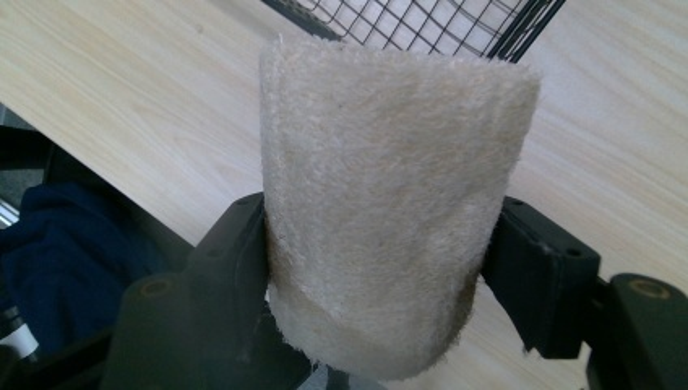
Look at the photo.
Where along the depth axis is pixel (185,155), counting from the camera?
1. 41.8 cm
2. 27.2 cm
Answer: 2
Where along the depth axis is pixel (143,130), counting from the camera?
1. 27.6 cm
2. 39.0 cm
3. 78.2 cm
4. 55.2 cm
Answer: 1
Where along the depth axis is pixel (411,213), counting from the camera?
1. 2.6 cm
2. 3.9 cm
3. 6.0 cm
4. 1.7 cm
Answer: 3
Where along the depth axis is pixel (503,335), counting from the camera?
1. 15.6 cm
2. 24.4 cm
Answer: 2
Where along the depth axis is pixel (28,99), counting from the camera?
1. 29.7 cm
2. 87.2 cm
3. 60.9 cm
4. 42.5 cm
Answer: 1
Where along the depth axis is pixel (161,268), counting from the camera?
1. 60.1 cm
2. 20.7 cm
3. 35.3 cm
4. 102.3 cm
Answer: 3
